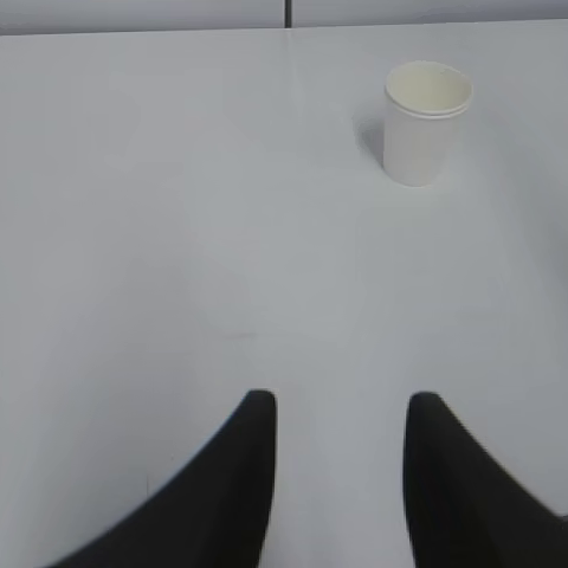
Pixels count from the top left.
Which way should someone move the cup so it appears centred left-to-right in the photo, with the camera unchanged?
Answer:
left
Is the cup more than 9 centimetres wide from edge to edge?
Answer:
no
